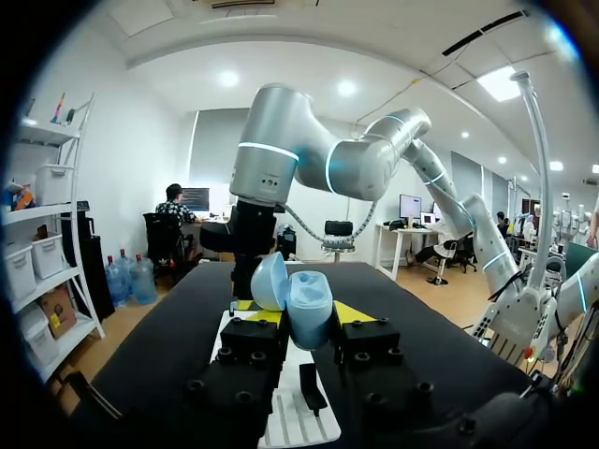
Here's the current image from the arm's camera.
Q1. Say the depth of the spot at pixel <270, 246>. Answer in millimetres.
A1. 321 millimetres

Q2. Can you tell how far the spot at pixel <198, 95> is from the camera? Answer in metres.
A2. 1.991 metres

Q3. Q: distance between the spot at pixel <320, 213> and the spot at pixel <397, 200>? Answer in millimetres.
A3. 1310 millimetres

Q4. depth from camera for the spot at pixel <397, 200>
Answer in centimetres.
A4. 302.7 centimetres

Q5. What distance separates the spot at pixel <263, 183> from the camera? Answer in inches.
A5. 10.3 inches

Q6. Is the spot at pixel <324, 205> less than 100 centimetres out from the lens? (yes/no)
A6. No

